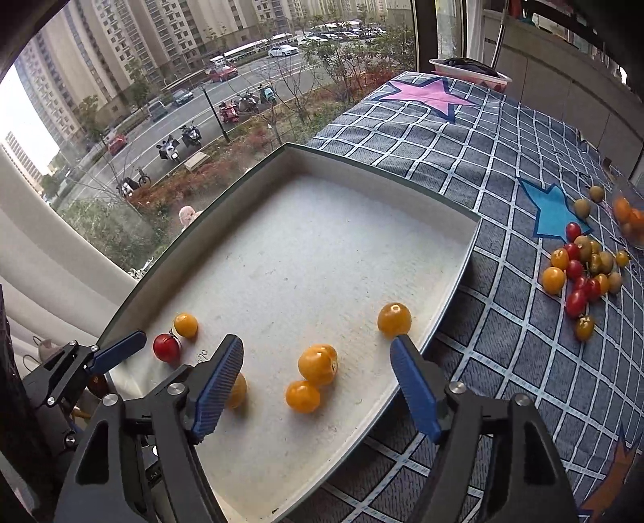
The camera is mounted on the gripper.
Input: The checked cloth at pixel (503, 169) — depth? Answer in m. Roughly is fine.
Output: 0.22 metres.
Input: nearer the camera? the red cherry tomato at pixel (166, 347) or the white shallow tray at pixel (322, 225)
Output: The red cherry tomato.
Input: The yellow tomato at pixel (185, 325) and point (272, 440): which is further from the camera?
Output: The yellow tomato at pixel (185, 325).
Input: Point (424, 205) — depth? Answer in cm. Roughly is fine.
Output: 19 centimetres.
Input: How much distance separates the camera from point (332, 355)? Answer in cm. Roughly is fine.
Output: 14 centimetres.
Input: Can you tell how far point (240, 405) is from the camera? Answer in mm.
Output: 149 millimetres.
